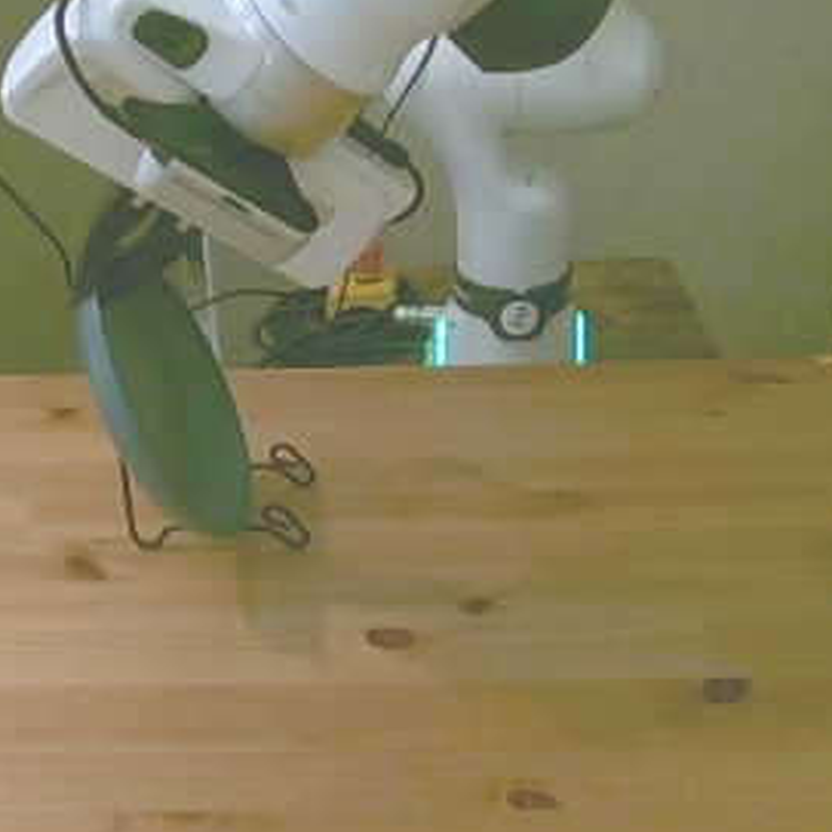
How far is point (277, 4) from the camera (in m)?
0.52
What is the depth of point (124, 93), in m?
0.57
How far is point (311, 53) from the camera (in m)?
0.53
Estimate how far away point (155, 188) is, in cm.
61.7
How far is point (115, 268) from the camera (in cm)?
65.9
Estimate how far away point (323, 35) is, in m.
0.52
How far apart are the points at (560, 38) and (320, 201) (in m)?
0.14
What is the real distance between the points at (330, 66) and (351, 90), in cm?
1.6
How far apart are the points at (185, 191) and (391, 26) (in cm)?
14.3
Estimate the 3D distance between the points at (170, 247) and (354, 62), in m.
0.16
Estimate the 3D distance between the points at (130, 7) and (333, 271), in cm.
18.6
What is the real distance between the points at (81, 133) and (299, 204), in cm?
11.4
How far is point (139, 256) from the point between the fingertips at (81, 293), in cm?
5.4
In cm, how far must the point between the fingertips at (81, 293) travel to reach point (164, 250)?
6.6
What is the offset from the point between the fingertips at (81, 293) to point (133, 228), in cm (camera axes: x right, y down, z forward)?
3.8, -2.7, -4.9
